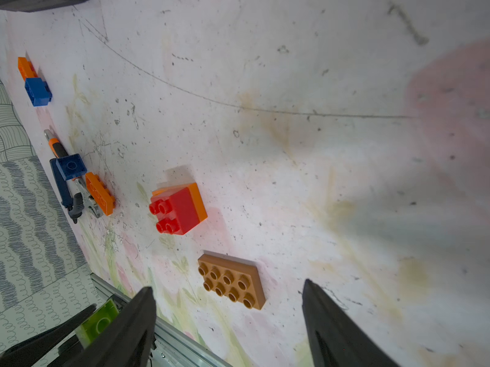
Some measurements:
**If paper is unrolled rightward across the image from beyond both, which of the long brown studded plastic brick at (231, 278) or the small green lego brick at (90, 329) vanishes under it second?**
the long brown studded plastic brick

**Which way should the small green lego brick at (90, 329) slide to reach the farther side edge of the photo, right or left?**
right

